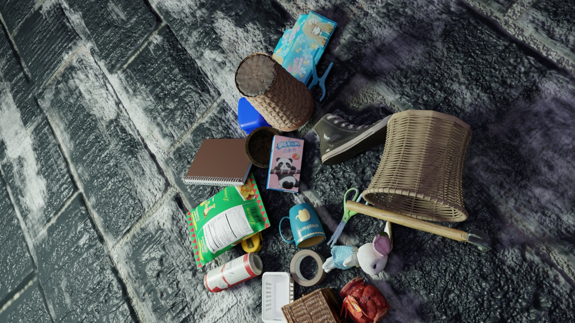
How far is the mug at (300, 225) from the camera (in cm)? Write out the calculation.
Edges: (279, 231), (324, 231)
Actual size: about 12.0 cm
Size in the image = 324 - 279 = 45 px
Focal length: about 410 px
Depth = focal length * actual size / size in the image = 410 * 12.0 / 45 = 109.3 cm
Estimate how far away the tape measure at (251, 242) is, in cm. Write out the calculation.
Edges: (243, 249), (262, 238)
Actual size: about 6.3 cm
Size in the image = sqrt((262 - 243)^2 + (249 - 238)^2) = 22 px
Depth = focal length * actual size / size in the image = 410 * 6.3 / 22 = 117.4 cm
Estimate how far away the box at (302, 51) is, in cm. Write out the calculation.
Edges: (318, 13), (288, 71)
Actual size: about 19.8 cm
Size in the image = sqrt((318 - 288)^2 + (71 - 13)^2) = 65 px
Depth = focal length * actual size / size in the image = 410 * 19.8 / 65 = 124.9 cm
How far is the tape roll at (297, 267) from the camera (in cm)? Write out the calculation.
Edges: (307, 249), (307, 286)
Actual size: about 9.8 cm
Size in the image = 286 - 249 = 37 px
Depth = focal length * actual size / size in the image = 410 * 9.8 / 37 = 108.6 cm
